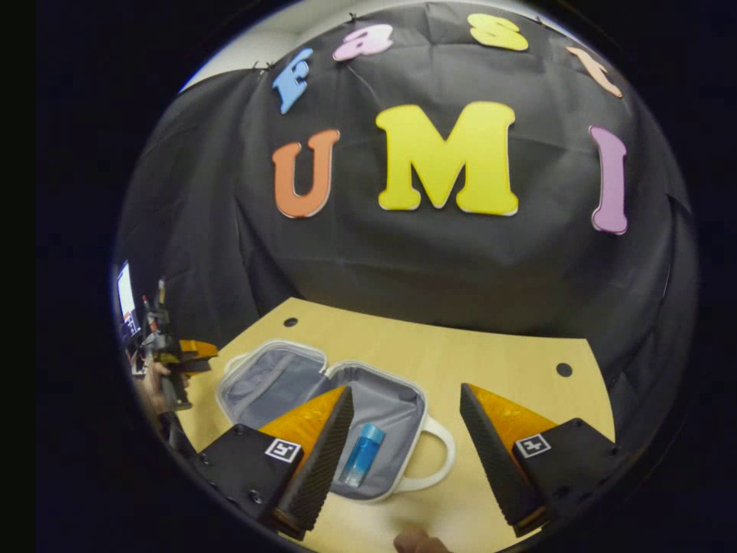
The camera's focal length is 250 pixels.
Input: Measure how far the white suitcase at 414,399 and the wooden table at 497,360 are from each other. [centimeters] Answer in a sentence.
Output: The straight-line distance between the white suitcase at 414,399 and the wooden table at 497,360 is 26.2 centimetres.
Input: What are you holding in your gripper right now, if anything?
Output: I'm not holding anything; my gripper is open and empty.
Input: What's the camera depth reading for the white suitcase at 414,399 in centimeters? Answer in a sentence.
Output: The range from the camera to the white suitcase at 414,399 is 41.8 centimetres.
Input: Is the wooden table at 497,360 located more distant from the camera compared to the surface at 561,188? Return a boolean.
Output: True
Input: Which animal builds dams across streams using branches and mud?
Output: The beaver
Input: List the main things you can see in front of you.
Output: Open case, blue bottle, table, black curtain, colorful letters
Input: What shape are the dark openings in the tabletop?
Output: Round
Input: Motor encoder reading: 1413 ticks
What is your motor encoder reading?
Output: 1413 ticks
